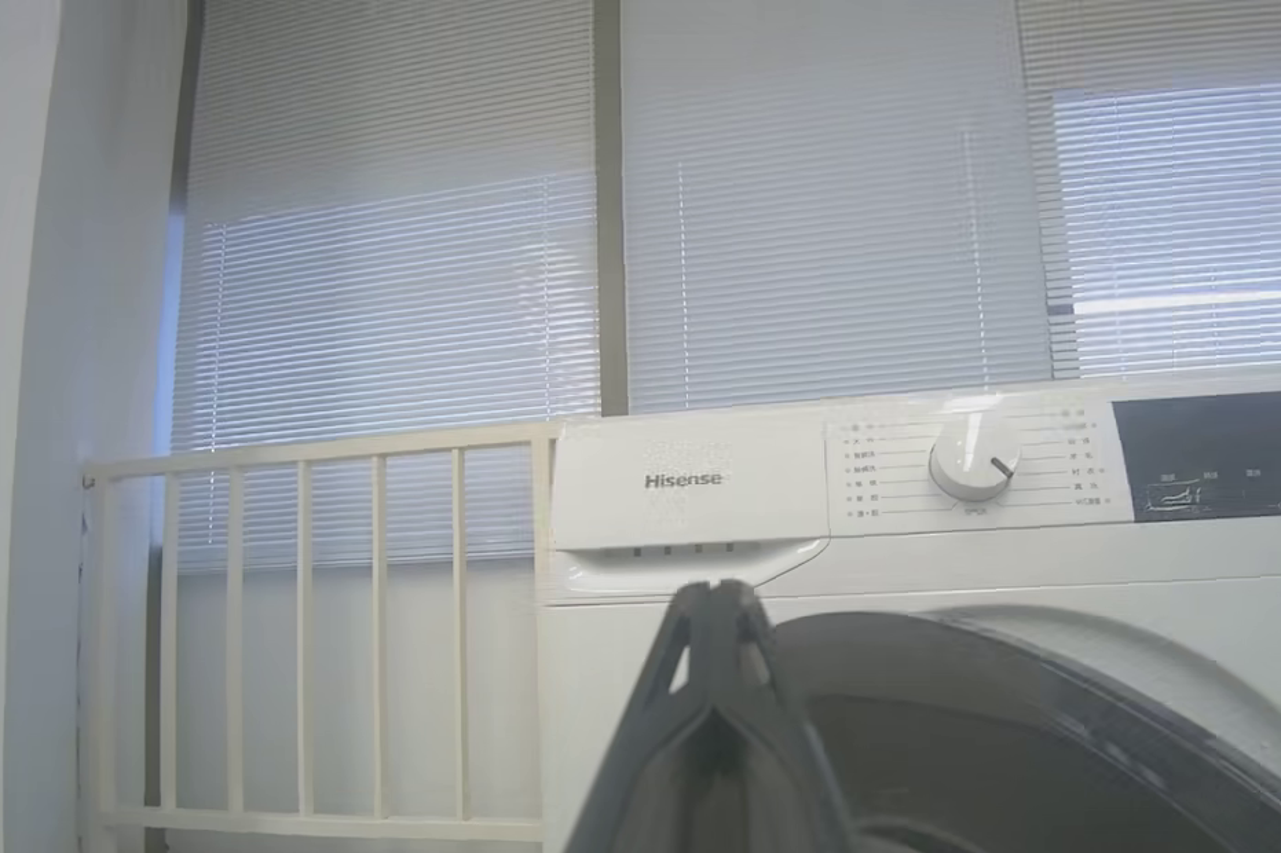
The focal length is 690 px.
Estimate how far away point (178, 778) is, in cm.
128.8
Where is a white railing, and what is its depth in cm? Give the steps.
Pixel: (520, 435)
Edge pixels: (304, 444), (336, 837)
Apparent span = √((336 - 304)² + (837 - 444)²) = 394 px
True span ≈ 73.6 cm
Depth = focal length × true span / apparent span = 690 × 73.6 / 394 = 128.9 cm
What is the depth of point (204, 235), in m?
1.32
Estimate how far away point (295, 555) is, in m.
1.29
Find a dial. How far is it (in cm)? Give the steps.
Pixel: (973, 458)
Edge pixels: (940, 434), (1011, 476)
Apparent span = √((1011 - 940)² + (476 - 434)²) = 82 px
True span ≈ 4.9 cm
Depth = focal length × true span / apparent span = 690 × 4.9 / 82 = 41.2 cm
